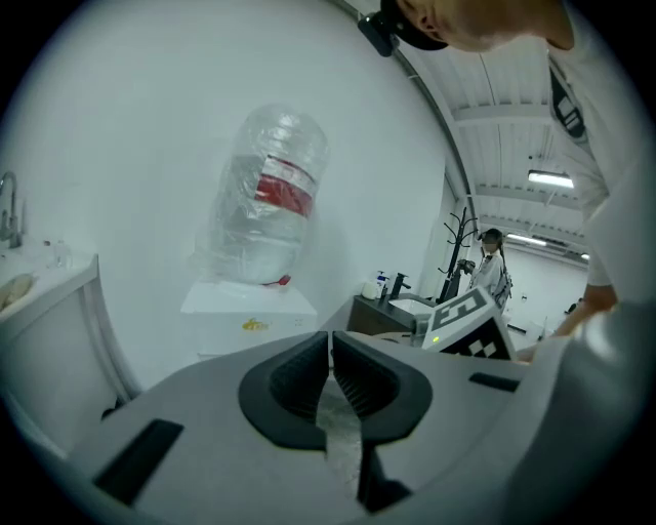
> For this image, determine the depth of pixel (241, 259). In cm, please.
31.0
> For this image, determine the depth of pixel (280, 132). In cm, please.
27.4
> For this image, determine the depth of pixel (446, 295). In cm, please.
132.9
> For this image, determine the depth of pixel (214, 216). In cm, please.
29.3
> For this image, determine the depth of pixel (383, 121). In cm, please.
75.0
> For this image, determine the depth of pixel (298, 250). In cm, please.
40.7
